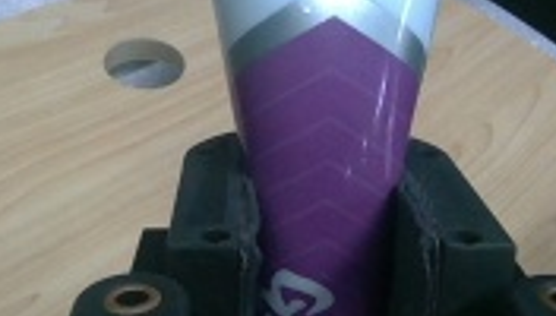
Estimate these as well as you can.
Ranking the spot at x=127, y=137 and the toothpaste tube at x=320, y=172 by depth, the farther comes out as the spot at x=127, y=137.
Looking through the camera, the spot at x=165, y=118 is about 0.394 m away.
Of the spot at x=11, y=86 and the spot at x=181, y=30, the camera is farther from the spot at x=181, y=30.
In this image, the depth of the spot at x=472, y=298 is roughly 0.077 m.
